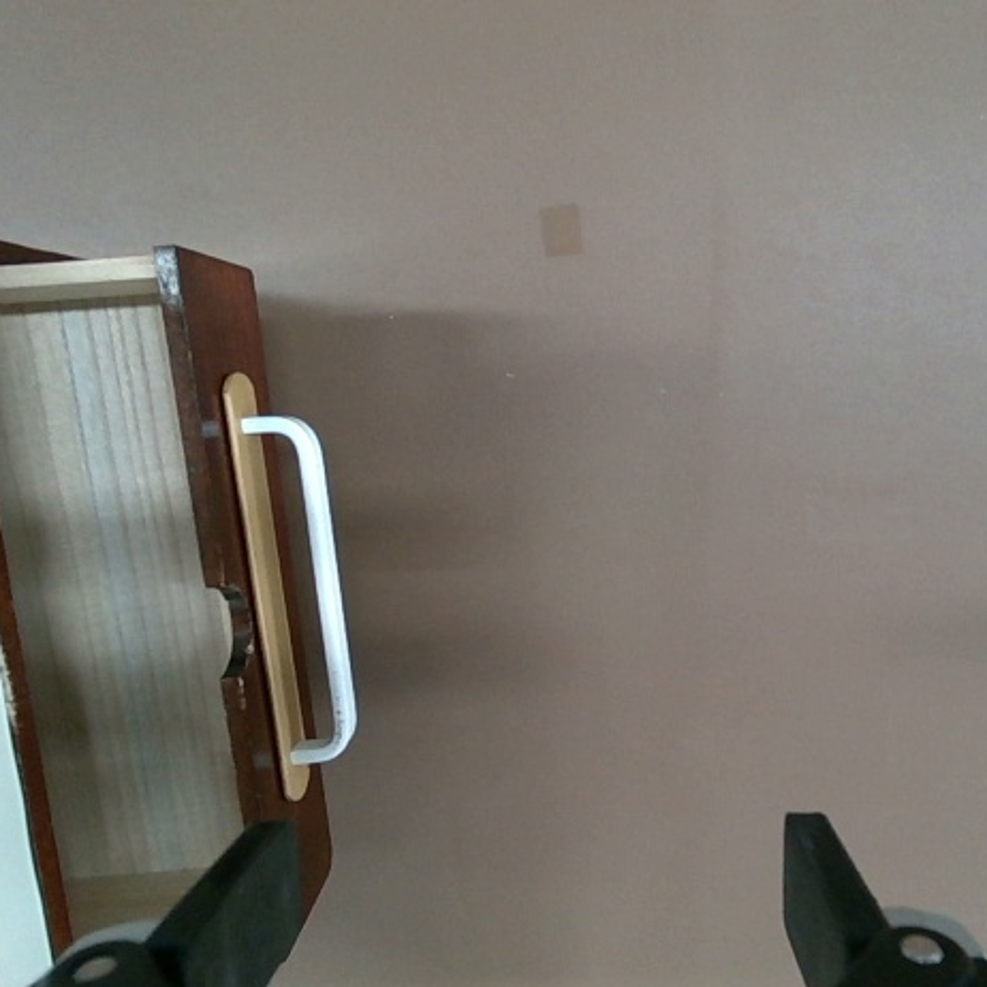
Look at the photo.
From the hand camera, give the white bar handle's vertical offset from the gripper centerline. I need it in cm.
5.7 centimetres up
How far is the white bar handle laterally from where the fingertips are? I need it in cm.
12.5 centimetres left
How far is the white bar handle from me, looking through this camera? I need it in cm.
approx. 38.5 centimetres
